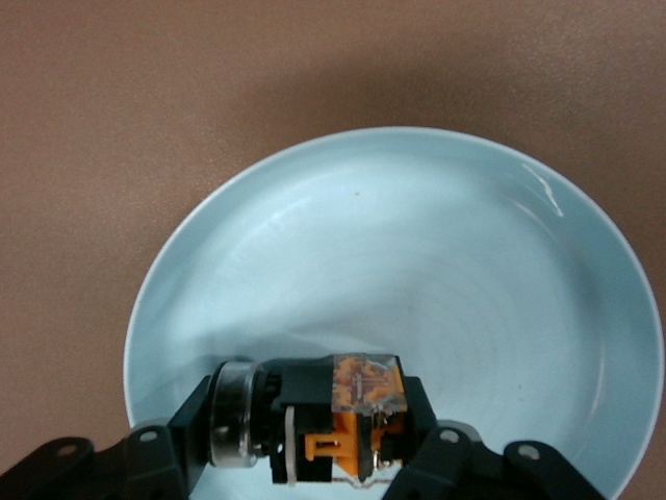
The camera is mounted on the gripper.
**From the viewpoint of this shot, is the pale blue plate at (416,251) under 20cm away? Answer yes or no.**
yes

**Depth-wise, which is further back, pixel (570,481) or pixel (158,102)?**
pixel (158,102)

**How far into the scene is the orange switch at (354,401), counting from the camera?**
roughly 12.3cm

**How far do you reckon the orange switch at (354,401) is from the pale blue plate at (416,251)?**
roughly 5.4cm

